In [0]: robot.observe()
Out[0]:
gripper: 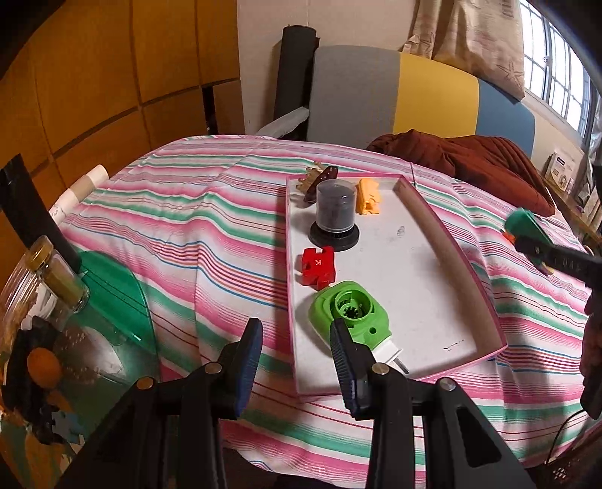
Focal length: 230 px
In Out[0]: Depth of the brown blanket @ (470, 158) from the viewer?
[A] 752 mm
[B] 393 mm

[B] 393 mm

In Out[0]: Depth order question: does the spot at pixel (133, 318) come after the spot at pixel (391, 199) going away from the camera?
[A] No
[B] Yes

[A] No

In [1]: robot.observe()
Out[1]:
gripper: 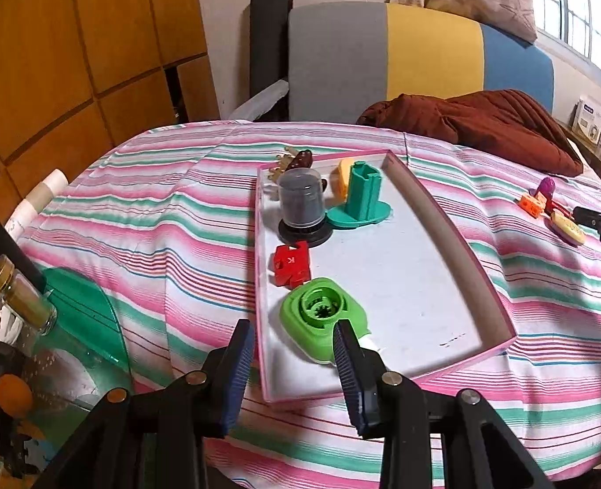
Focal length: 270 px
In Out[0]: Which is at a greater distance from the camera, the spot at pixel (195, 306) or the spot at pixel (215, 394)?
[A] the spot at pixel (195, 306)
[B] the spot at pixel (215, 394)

[A] the spot at pixel (195, 306)

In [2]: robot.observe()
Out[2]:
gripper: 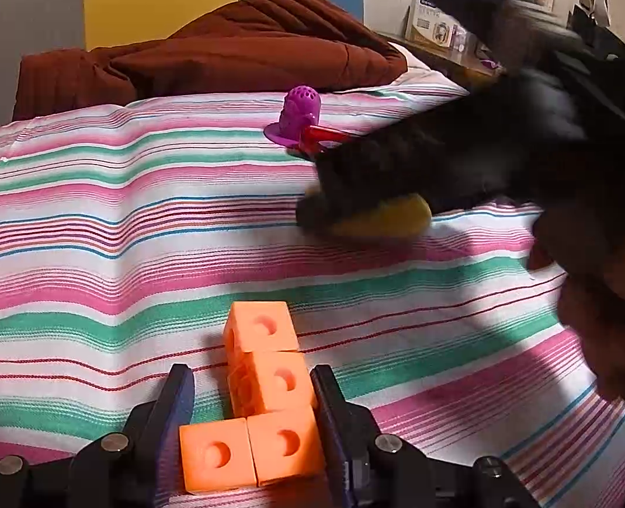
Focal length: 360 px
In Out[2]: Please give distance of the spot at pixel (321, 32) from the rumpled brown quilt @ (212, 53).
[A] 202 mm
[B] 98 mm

[A] 202 mm

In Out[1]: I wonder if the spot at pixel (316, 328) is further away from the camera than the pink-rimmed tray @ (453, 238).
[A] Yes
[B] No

[B] No

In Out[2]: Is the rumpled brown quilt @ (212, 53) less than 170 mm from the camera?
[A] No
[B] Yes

[A] No

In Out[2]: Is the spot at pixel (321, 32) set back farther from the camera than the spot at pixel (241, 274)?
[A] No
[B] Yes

[B] Yes

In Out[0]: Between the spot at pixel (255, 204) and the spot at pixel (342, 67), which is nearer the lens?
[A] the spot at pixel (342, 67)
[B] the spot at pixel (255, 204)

[B] the spot at pixel (255, 204)

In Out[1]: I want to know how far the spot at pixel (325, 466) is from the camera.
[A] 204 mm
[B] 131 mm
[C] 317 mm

[B] 131 mm

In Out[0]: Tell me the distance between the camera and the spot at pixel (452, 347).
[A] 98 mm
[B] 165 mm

[B] 165 mm

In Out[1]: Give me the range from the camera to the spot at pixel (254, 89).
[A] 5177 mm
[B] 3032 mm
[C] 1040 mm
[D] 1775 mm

[C] 1040 mm

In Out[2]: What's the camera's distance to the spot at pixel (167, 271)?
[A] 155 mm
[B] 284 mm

[A] 155 mm

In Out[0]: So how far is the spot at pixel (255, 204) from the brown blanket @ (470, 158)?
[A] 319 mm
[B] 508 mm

[B] 508 mm

